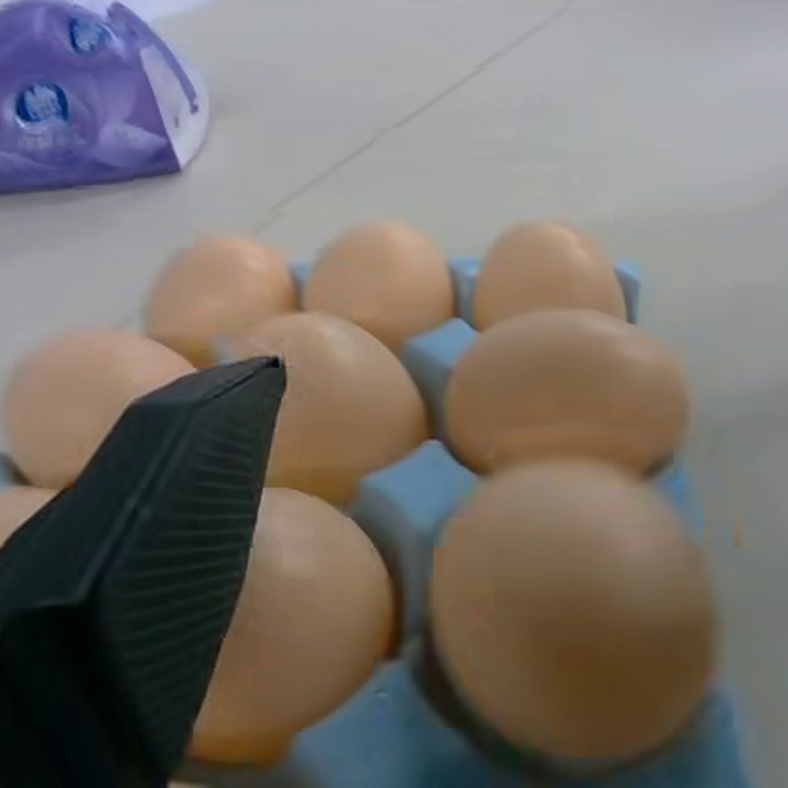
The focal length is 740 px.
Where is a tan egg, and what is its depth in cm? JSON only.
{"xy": [575, 629], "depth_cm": 10.0}
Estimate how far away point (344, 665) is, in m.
0.109
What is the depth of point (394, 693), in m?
0.108
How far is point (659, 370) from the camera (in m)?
0.148
